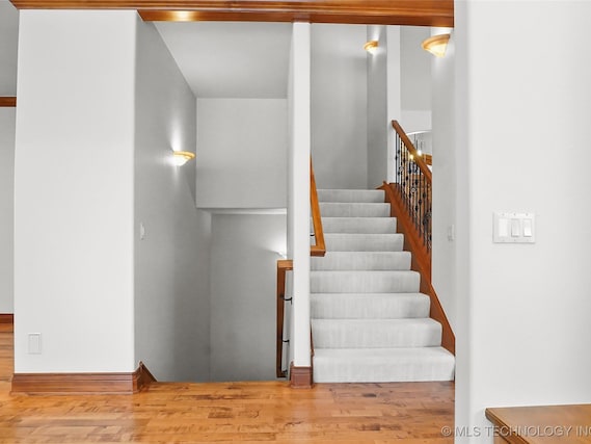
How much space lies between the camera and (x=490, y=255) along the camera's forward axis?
177 centimetres

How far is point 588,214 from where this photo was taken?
1.80m

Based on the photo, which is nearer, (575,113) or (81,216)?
(575,113)

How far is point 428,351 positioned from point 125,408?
2.25 meters

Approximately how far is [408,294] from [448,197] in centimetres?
121

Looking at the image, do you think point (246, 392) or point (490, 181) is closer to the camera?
point (490, 181)

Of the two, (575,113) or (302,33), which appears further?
(302,33)

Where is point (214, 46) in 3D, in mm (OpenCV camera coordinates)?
(-756, -1639, 4744)

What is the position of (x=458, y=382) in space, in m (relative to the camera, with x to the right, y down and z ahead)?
(0.61, 0.60, 1.90)

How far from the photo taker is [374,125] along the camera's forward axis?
22.1 ft

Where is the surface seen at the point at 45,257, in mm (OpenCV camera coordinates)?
(-1748, 247, 3556)

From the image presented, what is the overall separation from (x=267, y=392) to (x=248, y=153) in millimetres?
4041

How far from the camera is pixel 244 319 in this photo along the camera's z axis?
7908mm

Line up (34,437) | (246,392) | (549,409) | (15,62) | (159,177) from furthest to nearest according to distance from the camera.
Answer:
1. (15,62)
2. (159,177)
3. (246,392)
4. (34,437)
5. (549,409)

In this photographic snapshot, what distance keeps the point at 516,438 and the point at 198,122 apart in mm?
5957

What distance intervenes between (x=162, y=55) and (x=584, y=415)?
418cm

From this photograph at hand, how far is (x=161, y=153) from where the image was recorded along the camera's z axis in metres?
4.48

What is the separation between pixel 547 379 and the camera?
5.90ft

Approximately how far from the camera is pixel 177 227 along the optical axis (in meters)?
5.27

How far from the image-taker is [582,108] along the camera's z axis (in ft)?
5.94

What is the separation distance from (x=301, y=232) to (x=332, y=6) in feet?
5.37

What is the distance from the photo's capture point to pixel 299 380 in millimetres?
3666

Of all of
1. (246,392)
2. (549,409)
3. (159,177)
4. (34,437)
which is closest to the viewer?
(549,409)
